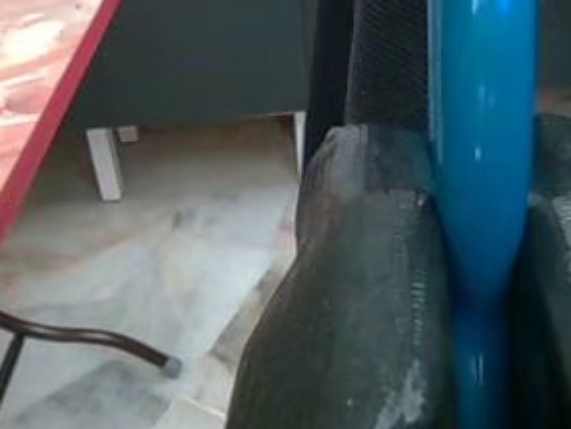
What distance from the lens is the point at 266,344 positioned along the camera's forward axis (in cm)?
6.5

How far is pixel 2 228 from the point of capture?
0.406 metres

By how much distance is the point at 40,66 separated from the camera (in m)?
0.529

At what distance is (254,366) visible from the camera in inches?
2.53

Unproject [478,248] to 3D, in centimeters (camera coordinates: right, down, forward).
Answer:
(1.7, 0.3, 7.2)

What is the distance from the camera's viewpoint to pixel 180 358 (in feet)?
4.107

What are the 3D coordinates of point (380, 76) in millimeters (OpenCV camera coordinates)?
(15, -22, 124)

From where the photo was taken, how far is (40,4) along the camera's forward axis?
2.063 ft

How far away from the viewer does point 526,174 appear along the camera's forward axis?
72mm

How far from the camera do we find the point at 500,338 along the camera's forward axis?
7.2 centimetres

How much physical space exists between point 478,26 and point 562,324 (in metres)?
0.028

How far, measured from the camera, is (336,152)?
8.3 centimetres

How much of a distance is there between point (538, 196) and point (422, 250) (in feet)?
0.052

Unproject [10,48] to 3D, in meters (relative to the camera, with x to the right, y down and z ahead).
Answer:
(-0.183, -0.113, 0.559)
